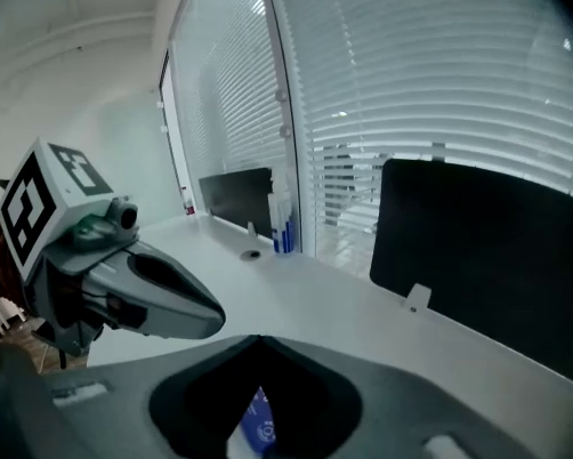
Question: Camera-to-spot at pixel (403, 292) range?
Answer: 0.28 m

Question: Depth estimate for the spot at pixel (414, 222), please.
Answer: 0.24 m

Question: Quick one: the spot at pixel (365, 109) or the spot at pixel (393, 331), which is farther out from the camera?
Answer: the spot at pixel (365, 109)

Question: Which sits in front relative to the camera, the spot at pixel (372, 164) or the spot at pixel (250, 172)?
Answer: the spot at pixel (372, 164)

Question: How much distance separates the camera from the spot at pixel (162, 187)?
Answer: 1.76 m

